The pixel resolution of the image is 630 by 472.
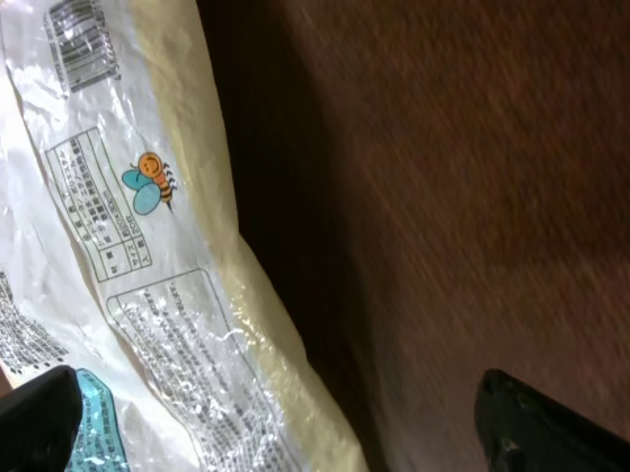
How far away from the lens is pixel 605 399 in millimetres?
123

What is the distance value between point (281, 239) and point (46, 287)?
76 mm

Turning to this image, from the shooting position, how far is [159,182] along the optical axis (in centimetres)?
10.9

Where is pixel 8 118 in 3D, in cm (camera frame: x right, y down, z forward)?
(-9.1, -3.5, 11.8)

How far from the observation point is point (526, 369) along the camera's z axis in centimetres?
12.8

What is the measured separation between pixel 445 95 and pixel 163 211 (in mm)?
85

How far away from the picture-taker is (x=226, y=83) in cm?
14.0

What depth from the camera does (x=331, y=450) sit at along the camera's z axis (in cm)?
12.1

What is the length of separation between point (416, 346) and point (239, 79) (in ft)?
0.339

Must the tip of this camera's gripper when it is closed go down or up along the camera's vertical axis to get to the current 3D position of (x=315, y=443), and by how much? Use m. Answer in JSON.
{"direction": "down", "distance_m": 0.024}

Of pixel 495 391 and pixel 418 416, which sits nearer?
pixel 495 391

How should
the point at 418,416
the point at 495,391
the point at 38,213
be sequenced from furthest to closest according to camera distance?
the point at 418,416 → the point at 38,213 → the point at 495,391

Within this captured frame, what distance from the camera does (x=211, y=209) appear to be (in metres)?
0.110

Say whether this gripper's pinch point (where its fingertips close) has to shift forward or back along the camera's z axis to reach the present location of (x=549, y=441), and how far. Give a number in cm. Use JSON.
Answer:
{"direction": "back", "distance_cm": 2.1}

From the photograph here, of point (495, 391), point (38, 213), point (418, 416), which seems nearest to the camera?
point (495, 391)

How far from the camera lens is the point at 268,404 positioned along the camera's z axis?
0.117 m

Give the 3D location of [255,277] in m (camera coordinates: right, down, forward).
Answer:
(-0.016, 0.011, 0.114)

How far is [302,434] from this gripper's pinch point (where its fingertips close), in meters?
0.032

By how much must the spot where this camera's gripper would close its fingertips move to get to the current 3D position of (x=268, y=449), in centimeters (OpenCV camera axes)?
(-0.5, 2.6, 2.6)

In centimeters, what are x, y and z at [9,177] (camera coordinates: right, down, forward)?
(-9.3, -1.8, 12.1)

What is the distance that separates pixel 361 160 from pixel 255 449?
0.299ft

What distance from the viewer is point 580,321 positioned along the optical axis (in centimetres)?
12.2

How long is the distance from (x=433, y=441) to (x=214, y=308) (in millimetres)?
83

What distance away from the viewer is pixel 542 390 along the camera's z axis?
127 millimetres

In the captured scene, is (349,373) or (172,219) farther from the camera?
(349,373)
